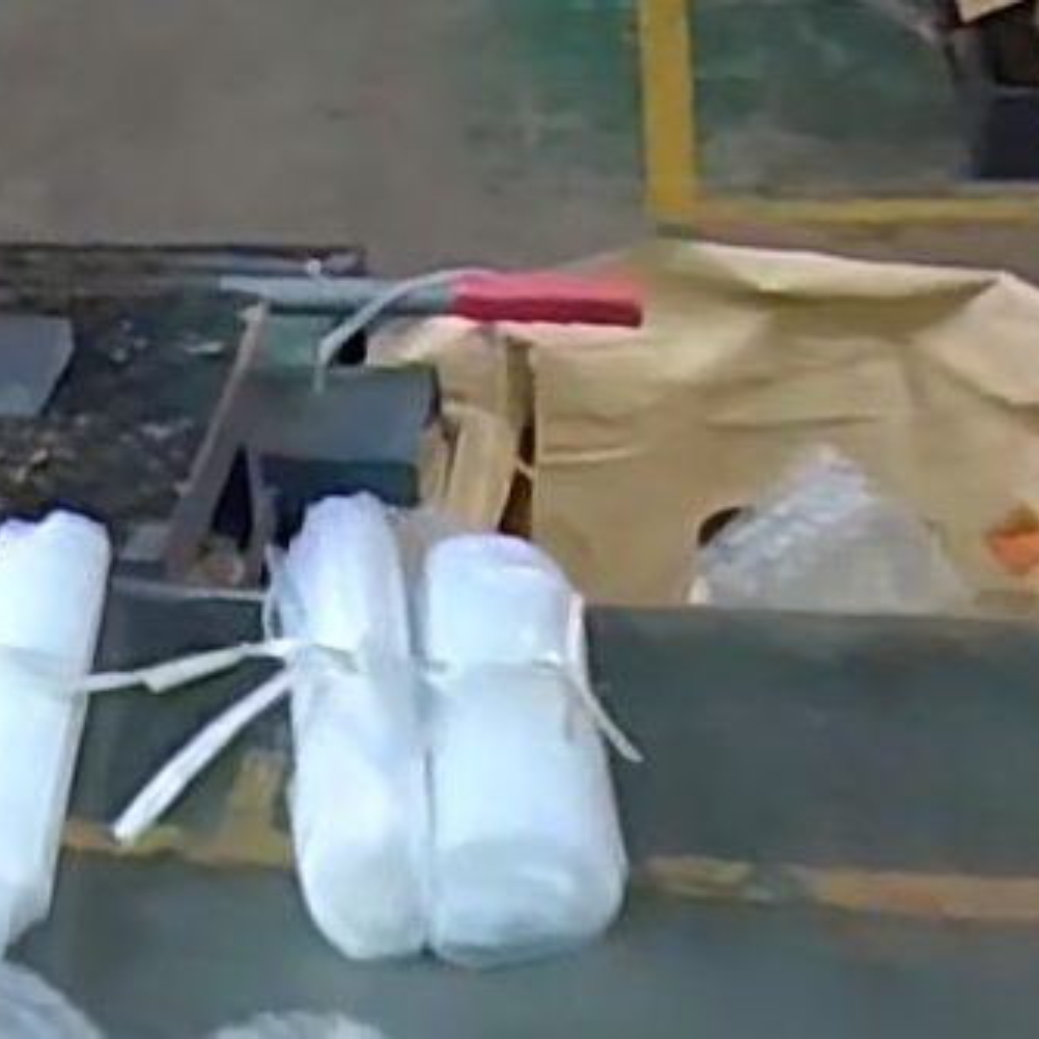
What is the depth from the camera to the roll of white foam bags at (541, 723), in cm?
86.6
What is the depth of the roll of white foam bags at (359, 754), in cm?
87.1
